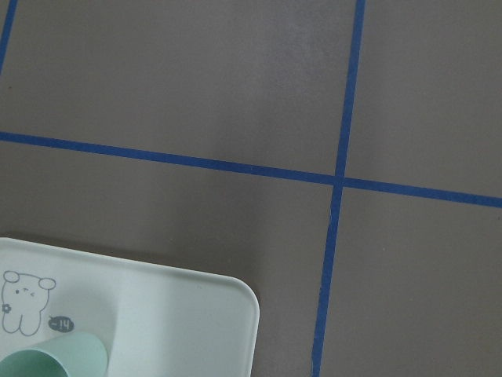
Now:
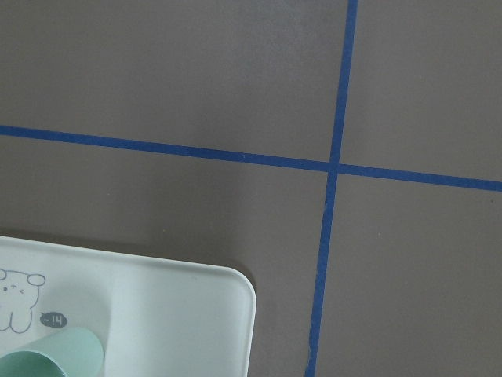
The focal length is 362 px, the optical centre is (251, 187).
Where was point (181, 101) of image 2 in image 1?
[192, 115]
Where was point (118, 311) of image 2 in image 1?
[123, 317]
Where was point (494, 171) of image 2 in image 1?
[501, 188]
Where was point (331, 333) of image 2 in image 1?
[334, 348]
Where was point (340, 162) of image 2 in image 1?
[345, 175]
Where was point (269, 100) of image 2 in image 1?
[276, 115]
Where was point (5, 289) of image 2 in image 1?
[17, 292]
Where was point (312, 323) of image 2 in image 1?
[315, 337]
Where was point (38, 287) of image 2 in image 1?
[48, 290]
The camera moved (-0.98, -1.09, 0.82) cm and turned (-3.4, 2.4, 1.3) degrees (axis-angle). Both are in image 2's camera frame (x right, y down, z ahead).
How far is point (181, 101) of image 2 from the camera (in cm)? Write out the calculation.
In image 1: (192, 115)
Lens distortion: small
Without the rotation = (192, 115) rotated by (3.4, -2.4, -1.3) degrees = (173, 93)
Parallax in x = 173 - 181 = -8 px, too small to triangulate
Depth by eye ≈ 38.0 cm
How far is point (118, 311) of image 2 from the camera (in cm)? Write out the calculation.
In image 1: (123, 317)
Lens distortion: small
Without the rotation = (123, 317) rotated by (3.4, -2.4, -1.3) degrees = (111, 298)
Parallax in y = 298 - 311 = -13 px
Pixels from centre = 298 - 187 = 111 px
Depth = (focal length * move down - pixels from centre * move ahead) / parallax = (362 * (-1.09) - 111 * 0.82) / (-13) = (-394.58 - 91.02) / (-13) = -485.6 / (-13) = 37.4 cm
